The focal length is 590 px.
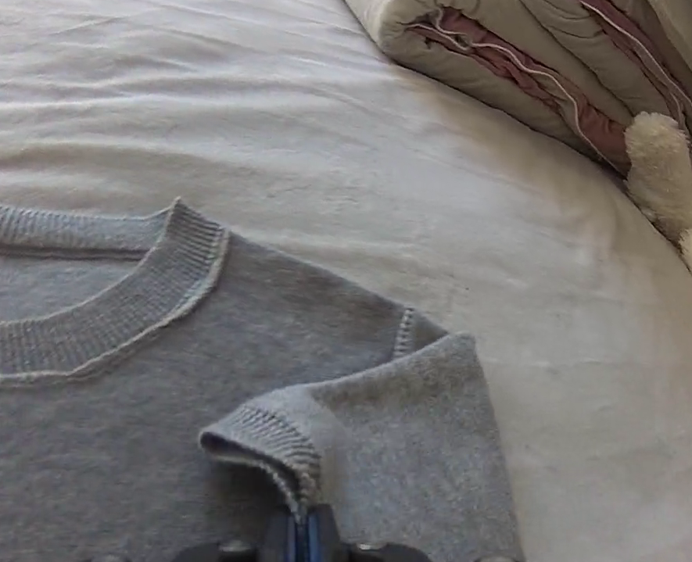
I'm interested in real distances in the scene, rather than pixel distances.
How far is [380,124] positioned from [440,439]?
275 millimetres

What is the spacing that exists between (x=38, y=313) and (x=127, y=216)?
6.9cm

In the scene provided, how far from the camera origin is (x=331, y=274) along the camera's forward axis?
0.836ft

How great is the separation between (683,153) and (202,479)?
1.898 ft

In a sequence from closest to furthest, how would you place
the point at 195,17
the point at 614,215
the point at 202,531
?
the point at 202,531 < the point at 195,17 < the point at 614,215

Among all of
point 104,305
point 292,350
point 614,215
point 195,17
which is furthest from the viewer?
point 614,215

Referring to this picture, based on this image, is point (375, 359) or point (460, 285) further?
point (460, 285)

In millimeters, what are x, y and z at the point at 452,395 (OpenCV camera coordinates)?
(43, 45, 228)

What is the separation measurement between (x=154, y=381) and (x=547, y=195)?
399 millimetres

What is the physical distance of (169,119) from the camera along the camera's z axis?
0.299 m

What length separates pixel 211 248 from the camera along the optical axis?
23.6 centimetres

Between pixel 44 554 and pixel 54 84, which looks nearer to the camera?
pixel 44 554

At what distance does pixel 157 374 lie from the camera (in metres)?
0.186

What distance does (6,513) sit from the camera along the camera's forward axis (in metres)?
0.130

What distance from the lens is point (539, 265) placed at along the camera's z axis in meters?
0.385

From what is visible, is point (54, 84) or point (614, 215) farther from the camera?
point (614, 215)

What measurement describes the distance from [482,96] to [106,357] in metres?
0.520

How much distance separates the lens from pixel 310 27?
528 millimetres

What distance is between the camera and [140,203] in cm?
24.7

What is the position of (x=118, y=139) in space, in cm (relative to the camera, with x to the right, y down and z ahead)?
(-11.0, -7.3, 26.9)

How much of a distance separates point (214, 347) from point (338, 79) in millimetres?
309

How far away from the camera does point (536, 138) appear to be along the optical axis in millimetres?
596

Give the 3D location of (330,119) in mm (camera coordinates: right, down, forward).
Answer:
(-9, -111, 388)
